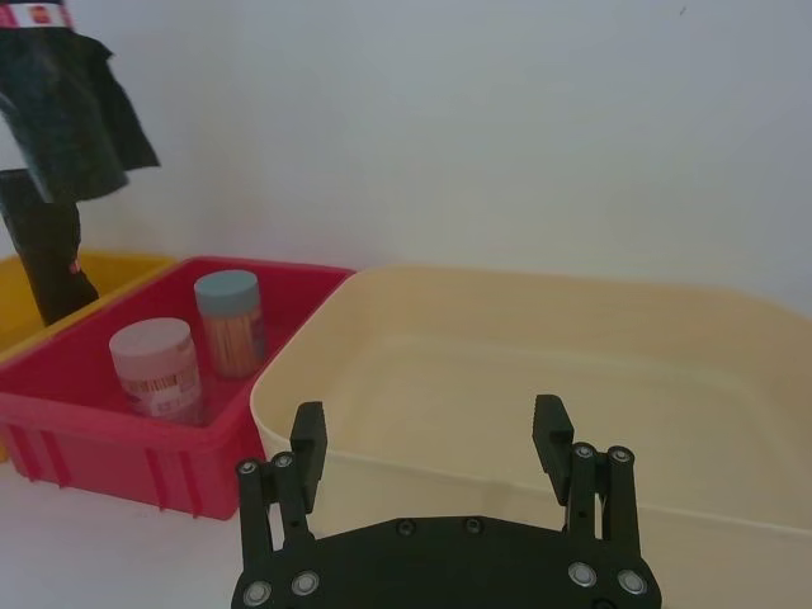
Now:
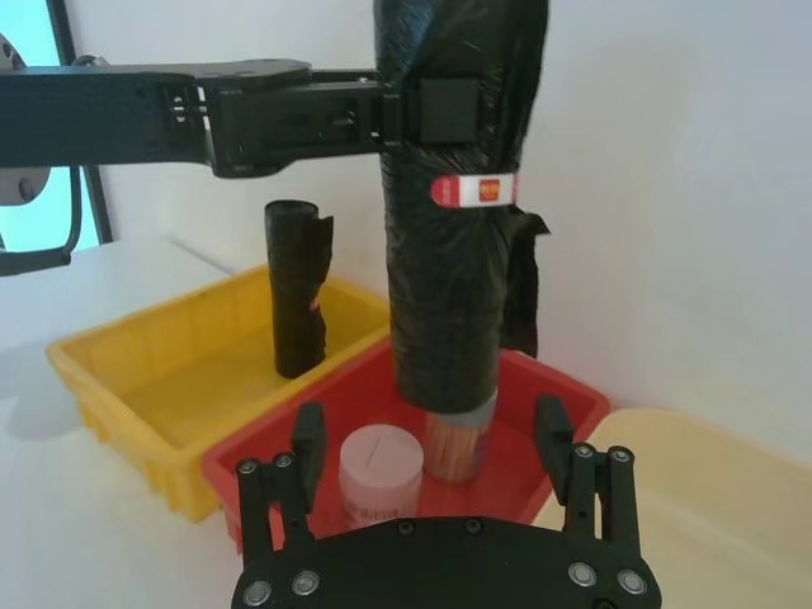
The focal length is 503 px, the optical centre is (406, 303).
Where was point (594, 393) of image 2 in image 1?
[341, 270]
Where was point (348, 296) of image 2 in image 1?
[116, 260]
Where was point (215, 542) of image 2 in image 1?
[3, 483]
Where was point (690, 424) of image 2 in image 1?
[416, 269]
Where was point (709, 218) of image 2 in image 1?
[375, 103]
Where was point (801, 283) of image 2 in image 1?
[444, 135]
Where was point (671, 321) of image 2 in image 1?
[379, 193]
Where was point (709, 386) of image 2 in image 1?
[420, 236]
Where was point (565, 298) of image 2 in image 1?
[300, 201]
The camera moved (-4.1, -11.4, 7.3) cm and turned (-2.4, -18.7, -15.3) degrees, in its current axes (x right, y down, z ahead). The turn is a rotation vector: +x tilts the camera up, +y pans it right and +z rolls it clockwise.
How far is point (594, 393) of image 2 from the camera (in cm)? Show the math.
Same point in image 1: (341, 270)
Lens distortion: small
Without the rotation = (341, 270) rotated by (2.4, 18.7, 15.3) degrees = (519, 254)
Parallax in y = 254 - 393 = -139 px
Pixels from centre = 254 - 303 = -49 px
Depth = (focal length · move down - pixels from centre · move ahead) / parallax = (503 · (-11.4) - (-49) · 7.3) / (-139) = (-5734.2 - (-357.7)) / (-139) = -5376.5 / (-139) = 38.7 cm
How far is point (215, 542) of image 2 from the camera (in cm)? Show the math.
Same point in image 1: (3, 483)
Lens distortion: small
Without the rotation = (3, 483) rotated by (2.4, 18.7, 15.3) degrees = (201, 358)
Parallax in y = 358 - 542 = -184 px
Pixels from centre = 358 - 303 = 55 px
Depth = (focal length · move down - pixels from centre · move ahead) / parallax = (503 · (-11.4) - 55 · 7.3) / (-184) = (-5734.2 - 401.5) / (-184) = -6135.7 / (-184) = 33.3 cm
